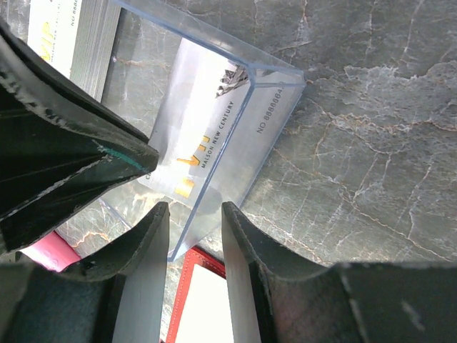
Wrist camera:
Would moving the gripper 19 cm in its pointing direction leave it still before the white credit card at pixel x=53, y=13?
no
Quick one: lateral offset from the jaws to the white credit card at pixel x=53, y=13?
91 mm to the left
